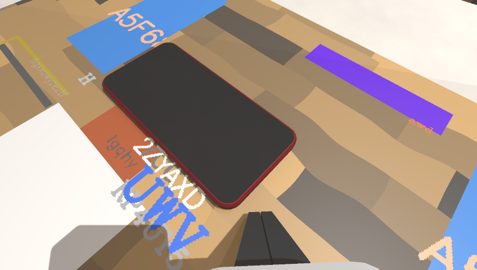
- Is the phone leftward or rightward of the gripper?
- left
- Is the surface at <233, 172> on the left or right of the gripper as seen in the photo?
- left
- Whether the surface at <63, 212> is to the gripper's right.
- no
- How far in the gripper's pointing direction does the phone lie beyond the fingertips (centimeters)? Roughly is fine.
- around 4 centimetres
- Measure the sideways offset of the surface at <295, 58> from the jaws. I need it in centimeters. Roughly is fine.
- 4 centimetres to the right
